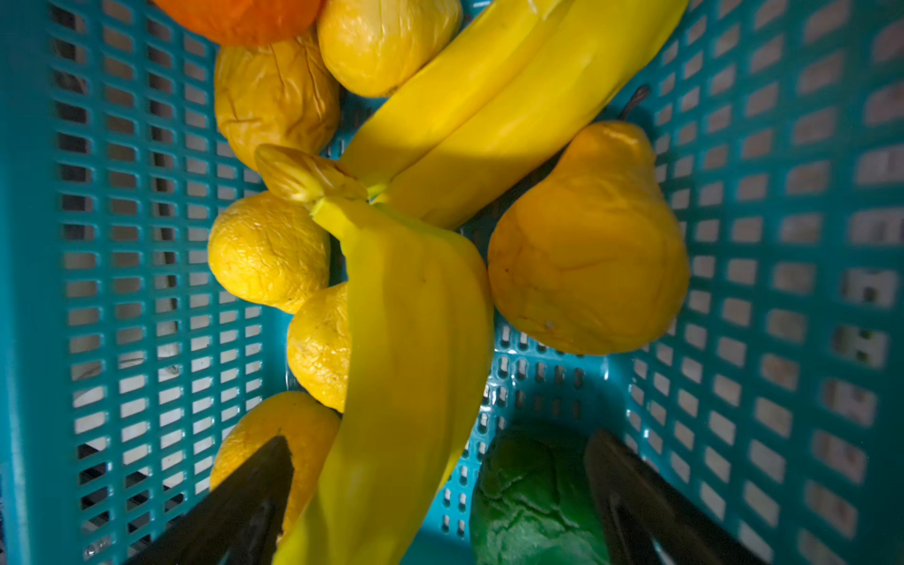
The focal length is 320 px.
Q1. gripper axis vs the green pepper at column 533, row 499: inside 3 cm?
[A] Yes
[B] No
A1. B

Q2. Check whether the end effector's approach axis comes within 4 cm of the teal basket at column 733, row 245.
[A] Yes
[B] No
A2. B

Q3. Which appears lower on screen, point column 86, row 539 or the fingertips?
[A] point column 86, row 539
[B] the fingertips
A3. A

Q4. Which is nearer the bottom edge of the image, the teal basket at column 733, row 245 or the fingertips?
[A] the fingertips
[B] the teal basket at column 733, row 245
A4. A

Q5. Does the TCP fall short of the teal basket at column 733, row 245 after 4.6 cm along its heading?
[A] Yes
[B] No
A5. B

